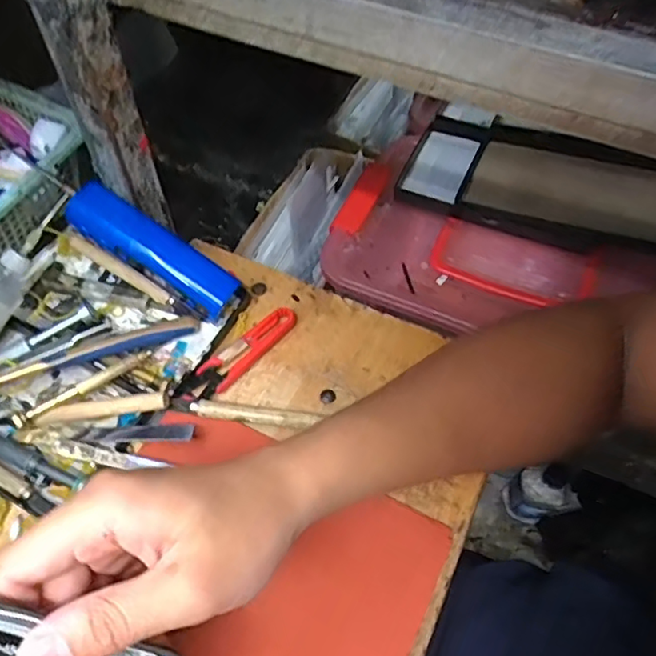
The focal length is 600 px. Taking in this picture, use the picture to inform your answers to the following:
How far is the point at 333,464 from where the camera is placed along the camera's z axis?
28.6 centimetres

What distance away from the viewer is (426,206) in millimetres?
547

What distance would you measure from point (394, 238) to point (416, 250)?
2.5cm

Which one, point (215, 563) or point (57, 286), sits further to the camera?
point (57, 286)

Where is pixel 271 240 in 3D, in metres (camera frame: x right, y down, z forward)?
(-0.057, -0.088, 0.605)

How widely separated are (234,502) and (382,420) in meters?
0.093

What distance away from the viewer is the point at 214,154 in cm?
78.3

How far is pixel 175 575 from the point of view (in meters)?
0.232

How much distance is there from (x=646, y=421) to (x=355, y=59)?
0.893 feet

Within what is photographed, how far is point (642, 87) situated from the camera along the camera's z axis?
251 millimetres

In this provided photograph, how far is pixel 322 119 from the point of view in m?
0.810

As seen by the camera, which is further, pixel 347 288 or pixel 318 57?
pixel 347 288

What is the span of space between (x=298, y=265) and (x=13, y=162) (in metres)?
0.254

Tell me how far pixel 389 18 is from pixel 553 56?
7.6 cm

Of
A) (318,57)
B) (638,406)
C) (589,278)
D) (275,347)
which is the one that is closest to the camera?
(318,57)

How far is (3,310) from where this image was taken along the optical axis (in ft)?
1.437

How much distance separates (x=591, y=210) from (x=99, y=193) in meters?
0.391

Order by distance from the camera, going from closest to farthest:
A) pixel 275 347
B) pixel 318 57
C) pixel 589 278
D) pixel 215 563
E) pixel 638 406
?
pixel 215 563, pixel 318 57, pixel 638 406, pixel 275 347, pixel 589 278

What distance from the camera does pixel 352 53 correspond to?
0.996ft

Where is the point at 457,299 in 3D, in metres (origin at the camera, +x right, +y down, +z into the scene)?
(0.111, -0.024, 0.517)

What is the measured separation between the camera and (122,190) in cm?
43.4

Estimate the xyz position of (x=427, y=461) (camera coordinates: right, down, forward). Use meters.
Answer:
(0.053, 0.071, 0.324)

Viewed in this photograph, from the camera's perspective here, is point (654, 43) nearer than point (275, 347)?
Yes
